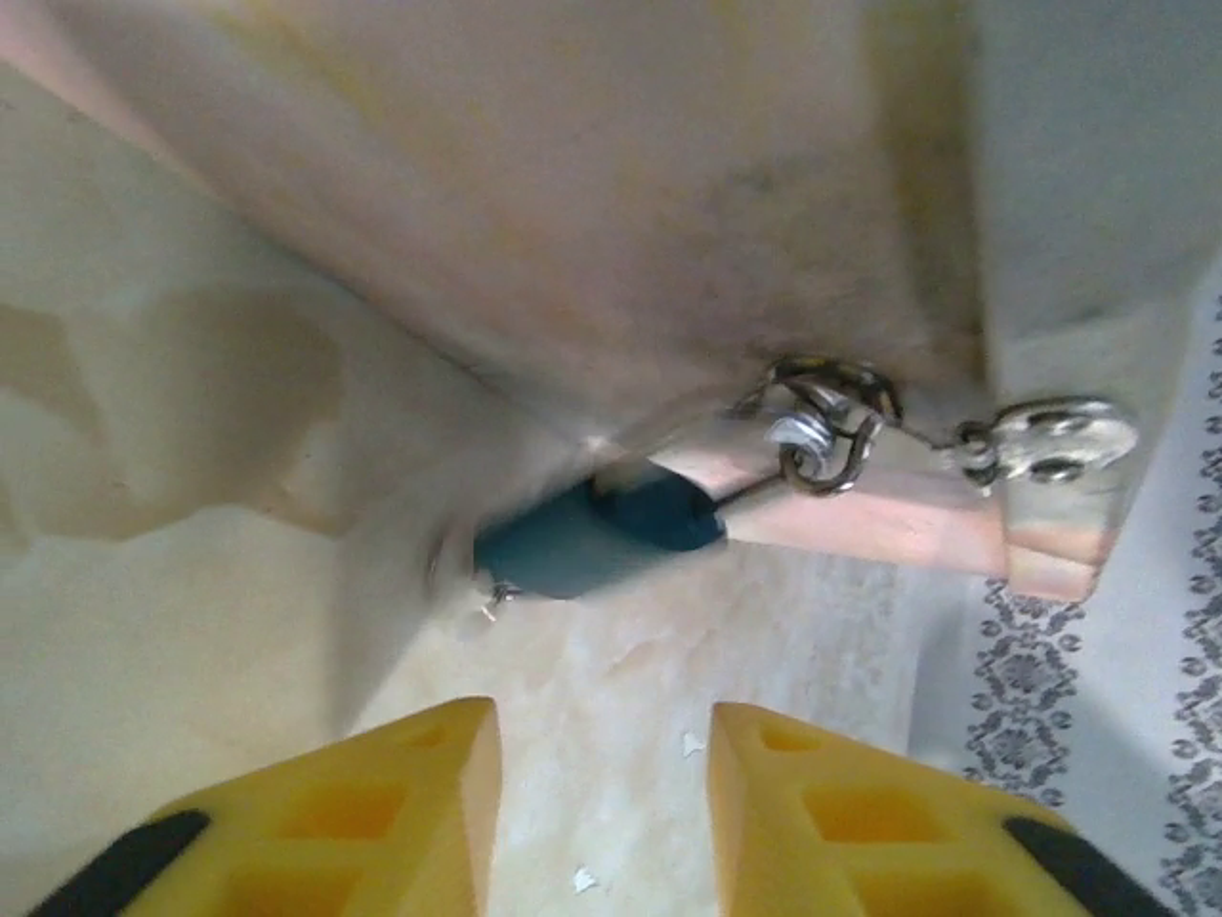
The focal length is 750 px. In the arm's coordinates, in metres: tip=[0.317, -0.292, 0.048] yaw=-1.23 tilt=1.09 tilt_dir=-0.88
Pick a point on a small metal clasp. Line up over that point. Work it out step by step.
Small metal clasp: pixel (1041, 444)
Spot straight below the gripper: (414, 684)
Error right in the picture ≈ 0.004 m
Error up in the picture ≈ 0.039 m
Picture right, in the arm's axes = (cos(yaw), sin(yaw)) = (cos(-1.23), sin(-1.23)) = (0.334, -0.942)
Picture up, in the arm's axes = (-sin(yaw), cos(yaw)) = (0.942, 0.334)
Move = error right × picture right + error up × picture up = 0.004 × (0.334, -0.942) + 0.039 × (0.942, 0.334) = (0.038, 0.009) m
New position = tip + move = (0.317, -0.292) + (0.038, 0.009) = (0.355, -0.283) m
Length of the move = √(0.038² + 0.009²) = 0.039 m
Lined up already (within 0.02 m)? 0.039 ≥ 0.02, so no
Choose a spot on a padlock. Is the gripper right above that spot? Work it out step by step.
Padlock: pixel (602, 535)
Spot straight below the gripper: (414, 684)
Error right in the picture ≈ 0.000 m
Error up in the picture ≈ 0.026 m
Picture right, in the arm's axes = (cos(yaw), sin(yaw)) = (cos(-1.23), sin(-1.23)) = (0.334, -0.942)
Picture up, in the arm's axes = (-sin(yaw), cos(yaw)) = (0.942, 0.334)
Move = error right × picture right + error up × picture up = 0.000 × (0.334, -0.942) + 0.026 × (0.942, 0.334) = (0.024, 0.009) m
New position = tip + move = (0.317, -0.292) + (0.024, 0.009) = (0.341, -0.283) m
Length of the move = √(0.024² + 0.009²) = 0.026 m
Lined up (within 0.02 m)? 0.026 ≥ 0.02, so no
